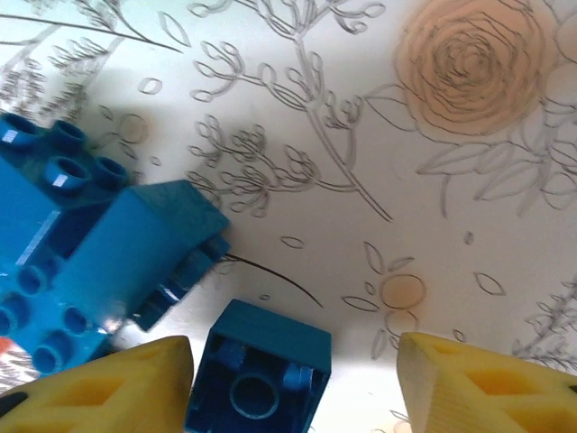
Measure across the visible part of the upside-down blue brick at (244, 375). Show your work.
Actual span: about 3.3 cm
Endpoints: (200, 362), (320, 398)
Span in the image = sqrt((320 - 200)^2 + (398 - 362)^2) = 125 px
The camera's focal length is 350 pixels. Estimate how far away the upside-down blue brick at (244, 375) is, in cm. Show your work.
Distance = focal length * actual span / span in the image = 350 * 3.3 / 125 = 9.2 cm
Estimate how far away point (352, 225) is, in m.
0.102
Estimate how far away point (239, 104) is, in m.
0.100
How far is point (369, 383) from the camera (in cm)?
10.9
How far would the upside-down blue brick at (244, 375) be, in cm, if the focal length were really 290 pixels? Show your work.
Distance = focal length * actual span / span in the image = 290 * 3.3 / 125 = 7.7 cm
